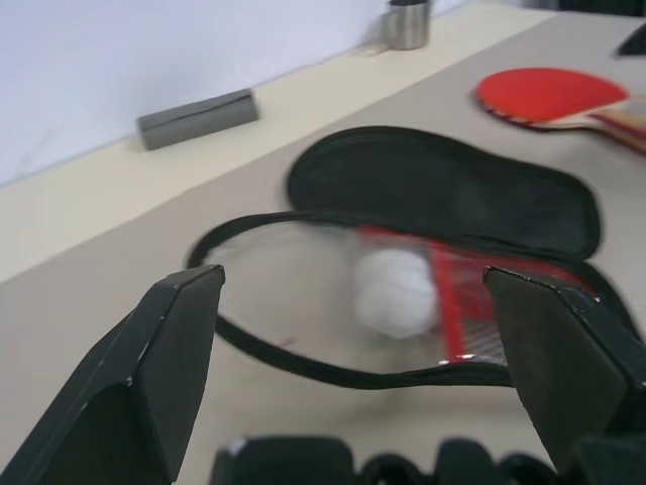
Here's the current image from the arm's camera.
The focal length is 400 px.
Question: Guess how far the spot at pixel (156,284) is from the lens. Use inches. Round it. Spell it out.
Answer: three inches

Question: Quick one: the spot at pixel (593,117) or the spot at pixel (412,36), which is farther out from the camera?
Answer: the spot at pixel (412,36)

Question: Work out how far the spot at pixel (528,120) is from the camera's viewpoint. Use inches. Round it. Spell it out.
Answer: seventeen inches

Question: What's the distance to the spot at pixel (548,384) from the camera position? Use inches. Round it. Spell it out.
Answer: three inches

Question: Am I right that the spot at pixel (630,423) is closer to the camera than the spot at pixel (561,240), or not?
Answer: yes

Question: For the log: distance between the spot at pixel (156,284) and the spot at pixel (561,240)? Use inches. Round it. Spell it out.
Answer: twelve inches

